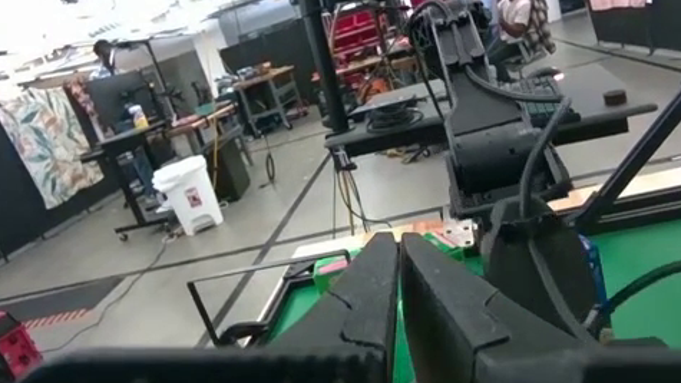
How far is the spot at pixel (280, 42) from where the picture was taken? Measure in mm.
5464 millimetres.
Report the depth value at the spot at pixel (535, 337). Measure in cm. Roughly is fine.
6 centimetres.
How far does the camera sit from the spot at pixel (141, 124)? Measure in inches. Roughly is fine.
164 inches.
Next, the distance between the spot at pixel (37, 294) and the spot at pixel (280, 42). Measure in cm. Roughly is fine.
352 centimetres.
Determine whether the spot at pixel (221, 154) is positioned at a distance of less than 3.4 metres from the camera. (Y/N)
N.
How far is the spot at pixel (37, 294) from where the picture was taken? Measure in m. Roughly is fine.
3.79 metres.
